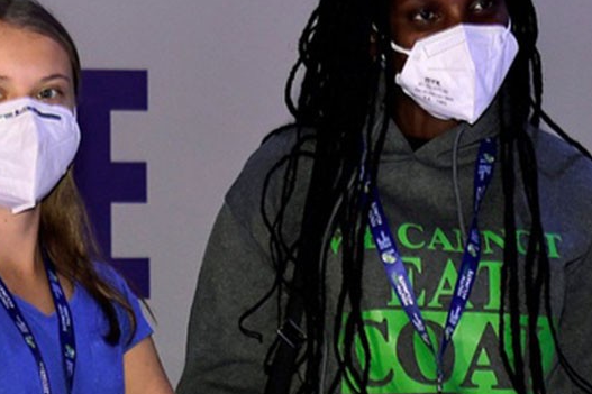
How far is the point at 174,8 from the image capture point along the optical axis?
415 centimetres

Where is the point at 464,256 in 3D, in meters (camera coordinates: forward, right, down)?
(2.35, 0.25, 0.09)

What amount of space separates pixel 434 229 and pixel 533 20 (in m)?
0.45

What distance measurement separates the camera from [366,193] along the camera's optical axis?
238 cm

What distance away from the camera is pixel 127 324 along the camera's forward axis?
91.4 inches

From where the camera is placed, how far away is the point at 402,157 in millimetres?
2420

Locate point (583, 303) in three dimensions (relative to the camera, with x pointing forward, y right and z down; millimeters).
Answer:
(2450, 449, 167)

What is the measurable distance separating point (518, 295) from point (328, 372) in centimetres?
31

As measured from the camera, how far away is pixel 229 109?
13.8ft

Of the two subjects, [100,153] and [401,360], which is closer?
[401,360]

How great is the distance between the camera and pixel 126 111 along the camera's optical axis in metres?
4.12

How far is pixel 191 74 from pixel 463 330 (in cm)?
199

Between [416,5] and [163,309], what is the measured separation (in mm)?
1935

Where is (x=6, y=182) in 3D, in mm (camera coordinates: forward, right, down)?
(2224, -415, -21)

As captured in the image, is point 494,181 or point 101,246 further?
point 101,246

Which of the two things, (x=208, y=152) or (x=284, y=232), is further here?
(x=208, y=152)

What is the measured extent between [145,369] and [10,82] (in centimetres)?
47

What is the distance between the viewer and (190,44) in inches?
164

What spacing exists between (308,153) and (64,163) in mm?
402

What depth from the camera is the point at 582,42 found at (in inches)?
173

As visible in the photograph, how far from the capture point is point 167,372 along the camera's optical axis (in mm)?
4133
